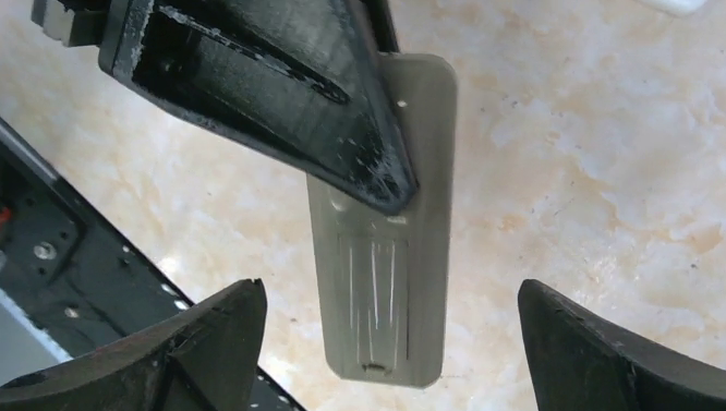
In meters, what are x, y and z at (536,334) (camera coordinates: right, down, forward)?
(0.047, 0.035, 0.123)

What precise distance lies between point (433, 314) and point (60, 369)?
11.9cm

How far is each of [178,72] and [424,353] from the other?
0.127 metres

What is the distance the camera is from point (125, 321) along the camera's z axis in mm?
390

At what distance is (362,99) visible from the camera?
0.126 m

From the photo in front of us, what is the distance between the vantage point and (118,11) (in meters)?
0.116

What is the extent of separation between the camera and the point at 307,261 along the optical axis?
33.9cm

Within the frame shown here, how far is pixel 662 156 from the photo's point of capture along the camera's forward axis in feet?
0.860

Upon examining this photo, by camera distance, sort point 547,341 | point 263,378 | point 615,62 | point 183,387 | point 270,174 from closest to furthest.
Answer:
1. point 183,387
2. point 547,341
3. point 615,62
4. point 270,174
5. point 263,378

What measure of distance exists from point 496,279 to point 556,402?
19.7cm

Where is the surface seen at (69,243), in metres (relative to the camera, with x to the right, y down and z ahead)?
(-0.232, 0.031, 0.390)

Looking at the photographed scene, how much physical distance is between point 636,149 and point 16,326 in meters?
0.505

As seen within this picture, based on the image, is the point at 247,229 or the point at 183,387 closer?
the point at 183,387

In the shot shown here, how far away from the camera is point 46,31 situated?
117 millimetres

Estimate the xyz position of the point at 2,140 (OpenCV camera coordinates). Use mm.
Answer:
(-289, -52, 403)

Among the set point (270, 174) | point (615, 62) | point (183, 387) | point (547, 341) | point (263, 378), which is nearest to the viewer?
point (183, 387)

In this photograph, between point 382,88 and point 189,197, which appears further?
point 189,197

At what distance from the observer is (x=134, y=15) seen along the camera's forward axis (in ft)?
0.380

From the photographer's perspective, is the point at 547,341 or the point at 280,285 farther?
the point at 280,285

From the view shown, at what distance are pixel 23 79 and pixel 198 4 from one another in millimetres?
356

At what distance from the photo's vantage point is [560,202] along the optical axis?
0.283 metres

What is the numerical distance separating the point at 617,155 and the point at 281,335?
260 mm

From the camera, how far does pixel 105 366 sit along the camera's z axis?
8.1cm
